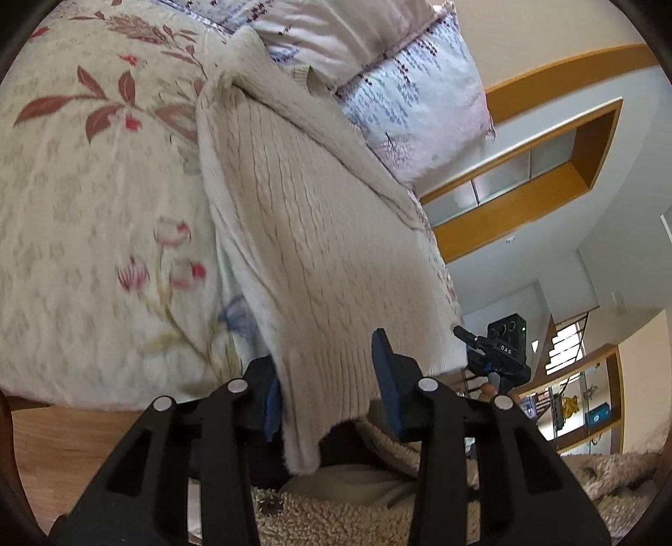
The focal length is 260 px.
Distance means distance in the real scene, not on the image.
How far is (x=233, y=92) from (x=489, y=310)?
4595mm

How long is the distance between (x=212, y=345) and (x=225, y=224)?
0.176 feet

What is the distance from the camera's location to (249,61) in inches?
8.17

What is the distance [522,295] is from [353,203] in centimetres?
449.1

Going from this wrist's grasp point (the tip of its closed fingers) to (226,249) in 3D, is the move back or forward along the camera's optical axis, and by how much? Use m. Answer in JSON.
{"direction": "back", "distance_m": 0.023}

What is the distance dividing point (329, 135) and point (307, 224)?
19.9 centimetres

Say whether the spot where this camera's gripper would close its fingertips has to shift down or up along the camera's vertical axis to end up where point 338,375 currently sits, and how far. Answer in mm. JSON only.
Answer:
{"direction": "down", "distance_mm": 24}

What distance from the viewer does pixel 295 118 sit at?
0.794 ft

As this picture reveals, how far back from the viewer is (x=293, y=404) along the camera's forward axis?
3.60 inches

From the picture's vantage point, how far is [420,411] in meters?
0.07

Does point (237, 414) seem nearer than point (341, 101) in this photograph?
Yes

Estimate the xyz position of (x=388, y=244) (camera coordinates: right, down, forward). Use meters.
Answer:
(0.071, -0.039, 0.326)

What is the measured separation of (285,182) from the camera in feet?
0.58

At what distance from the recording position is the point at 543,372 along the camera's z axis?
3.07m

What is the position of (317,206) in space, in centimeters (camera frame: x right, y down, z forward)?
(-1.3, -5.5, 20.4)

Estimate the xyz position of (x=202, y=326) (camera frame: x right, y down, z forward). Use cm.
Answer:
(-5.4, 2.1, 9.5)

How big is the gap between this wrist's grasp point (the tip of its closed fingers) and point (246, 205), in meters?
0.09

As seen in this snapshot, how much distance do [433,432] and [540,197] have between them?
85.05 inches

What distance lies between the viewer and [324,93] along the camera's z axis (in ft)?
1.24

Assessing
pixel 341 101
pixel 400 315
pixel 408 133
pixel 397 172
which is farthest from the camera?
pixel 397 172

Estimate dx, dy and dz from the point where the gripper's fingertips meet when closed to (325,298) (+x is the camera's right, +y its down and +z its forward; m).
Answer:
(-0.005, -0.020, 0.029)

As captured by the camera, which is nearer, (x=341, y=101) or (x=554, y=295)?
(x=341, y=101)

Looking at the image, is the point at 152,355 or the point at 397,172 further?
the point at 397,172

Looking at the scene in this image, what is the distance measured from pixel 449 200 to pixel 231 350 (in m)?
1.95

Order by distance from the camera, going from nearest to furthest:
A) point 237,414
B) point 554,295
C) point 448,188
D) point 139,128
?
point 237,414 < point 139,128 < point 448,188 < point 554,295

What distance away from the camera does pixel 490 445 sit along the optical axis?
0.05 m

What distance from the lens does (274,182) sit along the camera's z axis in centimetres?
16.6
